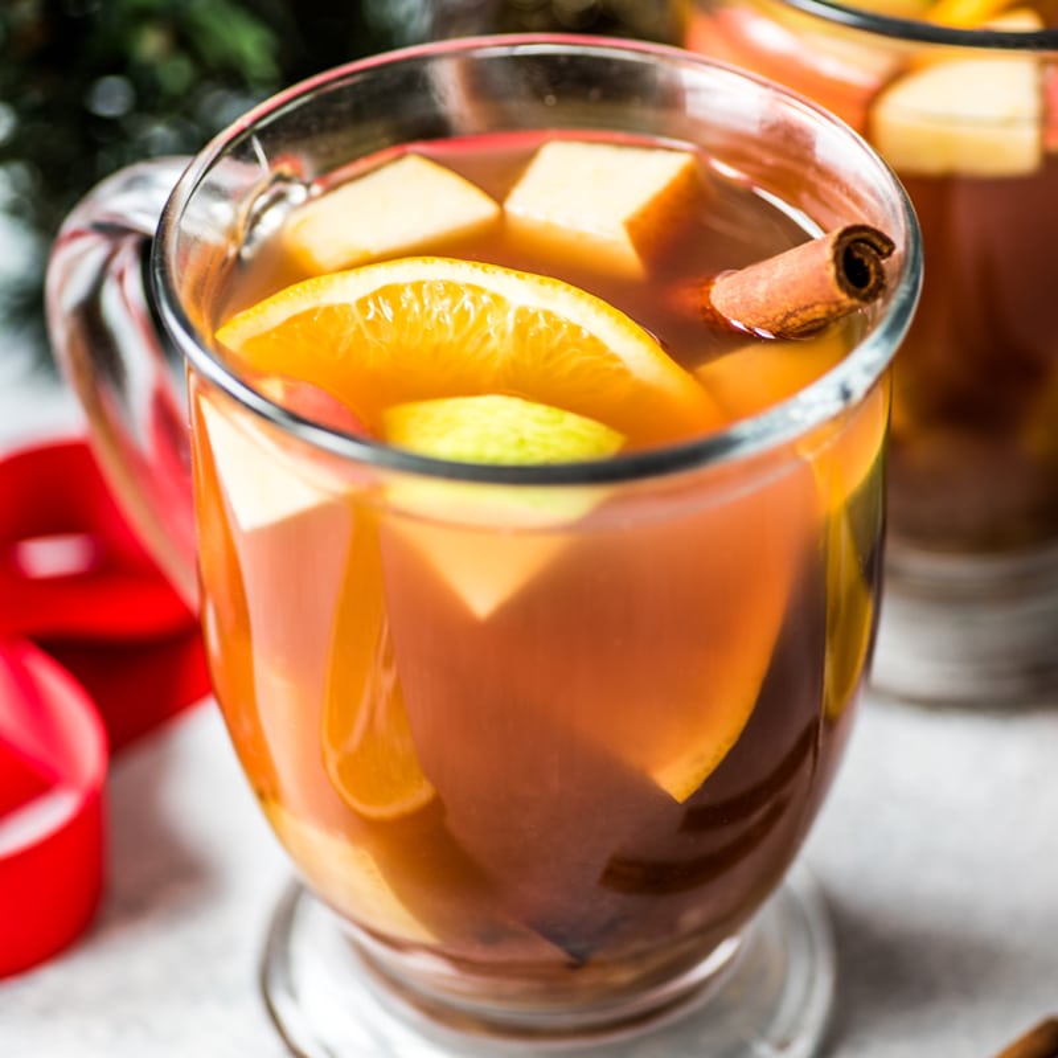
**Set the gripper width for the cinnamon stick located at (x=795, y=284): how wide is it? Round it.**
1 cm

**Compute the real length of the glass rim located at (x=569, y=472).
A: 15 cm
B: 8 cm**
B: 8 cm

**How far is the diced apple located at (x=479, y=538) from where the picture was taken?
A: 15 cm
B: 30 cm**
B: 30 cm

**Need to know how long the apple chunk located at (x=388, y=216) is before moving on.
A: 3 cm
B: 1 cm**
A: 3 cm

